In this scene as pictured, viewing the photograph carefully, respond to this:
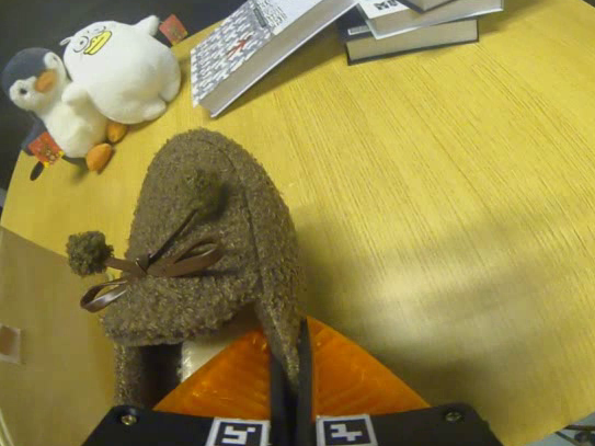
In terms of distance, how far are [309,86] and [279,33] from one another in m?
0.082

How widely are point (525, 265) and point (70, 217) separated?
23.40 inches

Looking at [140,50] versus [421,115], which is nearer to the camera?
[421,115]

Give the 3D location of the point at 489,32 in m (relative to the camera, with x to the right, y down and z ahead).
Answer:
(0.235, -0.253, 0.328)

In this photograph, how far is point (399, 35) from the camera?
33.6 cm

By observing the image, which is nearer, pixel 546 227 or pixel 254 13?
pixel 546 227

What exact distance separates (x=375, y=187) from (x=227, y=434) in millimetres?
282

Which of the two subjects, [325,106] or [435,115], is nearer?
[435,115]

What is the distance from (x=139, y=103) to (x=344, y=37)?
31.0 centimetres

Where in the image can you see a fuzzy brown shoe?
(205,247)

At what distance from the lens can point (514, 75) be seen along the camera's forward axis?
30.0cm

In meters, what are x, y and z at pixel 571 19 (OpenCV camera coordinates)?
(0.359, -0.282, 0.283)

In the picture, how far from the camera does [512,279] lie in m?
0.242

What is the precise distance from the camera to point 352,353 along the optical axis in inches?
4.77

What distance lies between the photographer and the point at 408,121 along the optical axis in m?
0.334

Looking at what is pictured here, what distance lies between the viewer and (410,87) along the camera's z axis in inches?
13.57

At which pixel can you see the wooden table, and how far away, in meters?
[544,215], 0.247 meters

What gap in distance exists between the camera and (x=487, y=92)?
1.007 feet

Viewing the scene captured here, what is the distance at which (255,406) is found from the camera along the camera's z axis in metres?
0.092

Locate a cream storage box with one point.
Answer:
(0,344)
